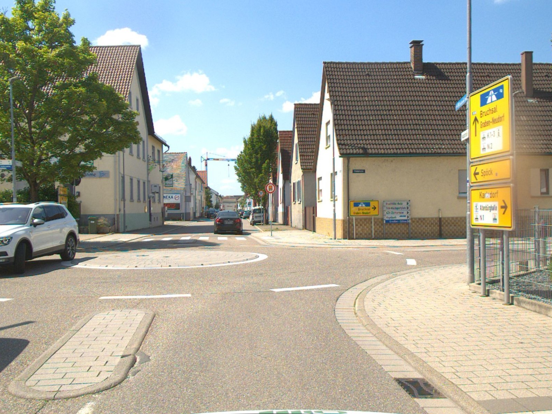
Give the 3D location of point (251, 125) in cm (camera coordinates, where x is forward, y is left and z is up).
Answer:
(5423, 241, 760)

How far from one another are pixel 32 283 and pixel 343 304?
6.88 meters

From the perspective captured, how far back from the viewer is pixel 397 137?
1060 inches

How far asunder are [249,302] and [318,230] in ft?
81.1

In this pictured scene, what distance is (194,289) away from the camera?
1040 centimetres

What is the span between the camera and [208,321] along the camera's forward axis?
7592 mm

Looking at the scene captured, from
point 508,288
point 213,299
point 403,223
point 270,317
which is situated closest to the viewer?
point 270,317

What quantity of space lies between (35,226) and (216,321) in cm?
864

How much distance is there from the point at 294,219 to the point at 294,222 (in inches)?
6.2

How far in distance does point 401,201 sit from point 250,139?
2852cm

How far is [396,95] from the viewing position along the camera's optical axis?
1135 inches

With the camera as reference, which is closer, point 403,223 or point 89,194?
point 403,223

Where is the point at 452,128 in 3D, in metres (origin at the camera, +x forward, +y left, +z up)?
(27.63, -8.75, 3.69)

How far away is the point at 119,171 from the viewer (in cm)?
3868

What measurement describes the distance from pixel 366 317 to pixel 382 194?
62.6ft

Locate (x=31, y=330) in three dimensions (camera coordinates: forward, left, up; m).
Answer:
(7.15, 3.14, -1.51)

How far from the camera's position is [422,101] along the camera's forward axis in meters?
28.7

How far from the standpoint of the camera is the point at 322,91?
3108cm

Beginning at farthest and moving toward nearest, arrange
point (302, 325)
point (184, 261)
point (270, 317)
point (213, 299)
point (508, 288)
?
point (184, 261) > point (213, 299) > point (508, 288) > point (270, 317) > point (302, 325)

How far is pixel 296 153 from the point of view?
44.0m

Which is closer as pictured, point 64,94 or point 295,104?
point 64,94

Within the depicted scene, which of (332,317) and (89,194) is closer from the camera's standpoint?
(332,317)

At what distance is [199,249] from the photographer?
2025 cm
